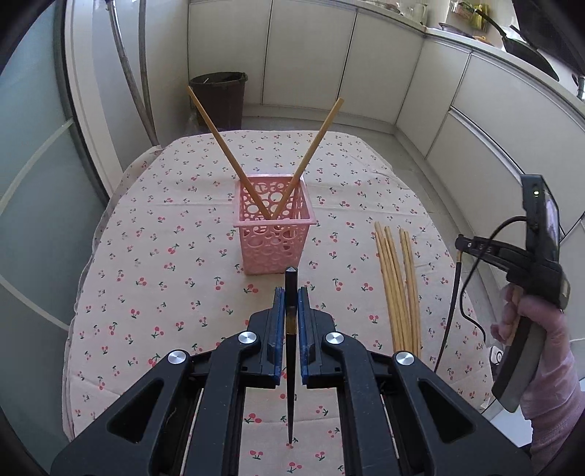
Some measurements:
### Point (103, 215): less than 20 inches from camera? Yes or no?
yes

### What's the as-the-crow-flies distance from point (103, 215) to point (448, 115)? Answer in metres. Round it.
Looks like 1.23 metres.

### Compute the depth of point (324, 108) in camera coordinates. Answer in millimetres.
Looks like 1093 millimetres.

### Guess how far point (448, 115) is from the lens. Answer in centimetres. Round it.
It's about 71 centimetres away.

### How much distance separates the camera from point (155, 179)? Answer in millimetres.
Maybe 373 millimetres.

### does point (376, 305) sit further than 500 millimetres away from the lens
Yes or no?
no

